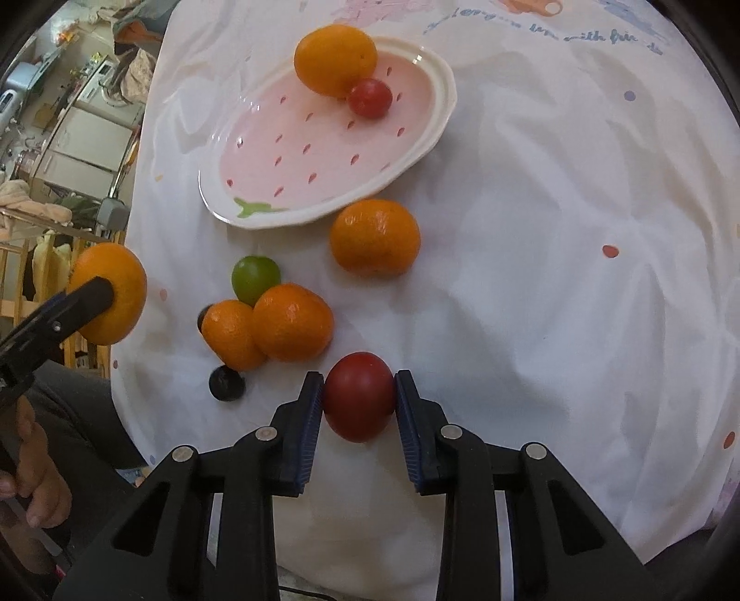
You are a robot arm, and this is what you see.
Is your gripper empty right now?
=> No
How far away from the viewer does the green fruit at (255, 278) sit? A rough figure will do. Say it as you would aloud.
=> six inches
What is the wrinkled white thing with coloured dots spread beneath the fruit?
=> Tablecloth
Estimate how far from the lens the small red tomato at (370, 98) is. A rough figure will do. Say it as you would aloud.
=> six inches
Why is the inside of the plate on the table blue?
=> The inside of the plate is pink, not blue.
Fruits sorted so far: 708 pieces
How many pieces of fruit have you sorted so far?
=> 708 pieces
